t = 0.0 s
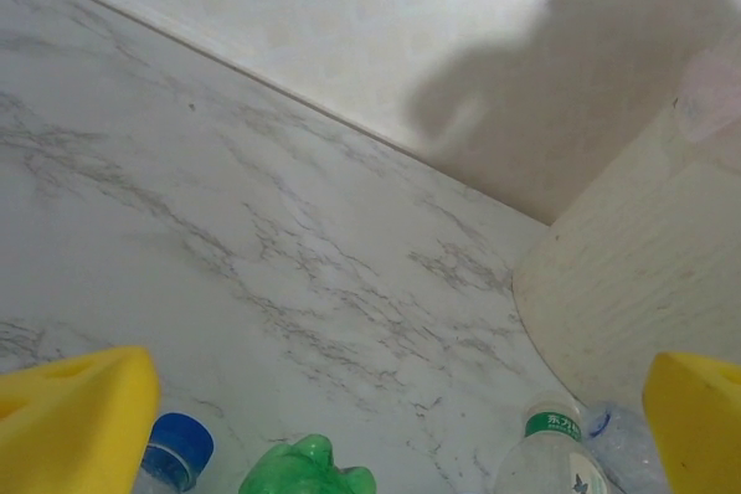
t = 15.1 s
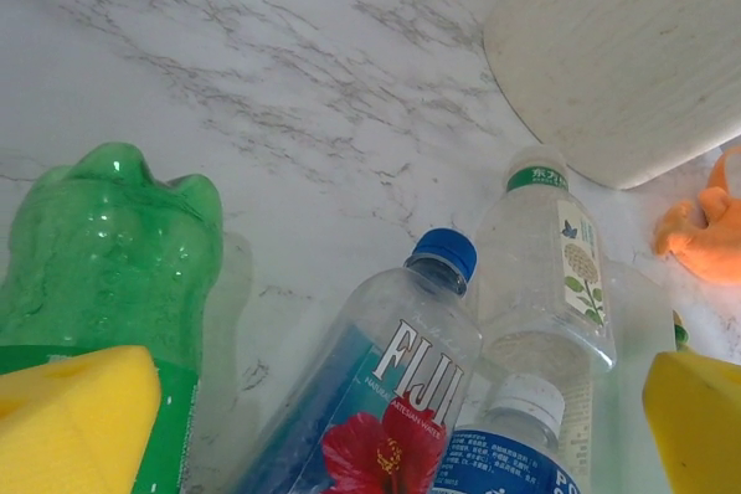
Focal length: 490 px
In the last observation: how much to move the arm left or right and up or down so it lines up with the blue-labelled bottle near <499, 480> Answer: Right: 1.3 in, then down: 3.4 in
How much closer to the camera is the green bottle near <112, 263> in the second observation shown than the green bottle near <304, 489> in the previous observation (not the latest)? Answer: 2.9 in
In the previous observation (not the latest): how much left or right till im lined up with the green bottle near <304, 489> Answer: Left: 1.6 in
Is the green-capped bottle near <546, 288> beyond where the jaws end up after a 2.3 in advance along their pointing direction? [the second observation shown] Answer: Yes
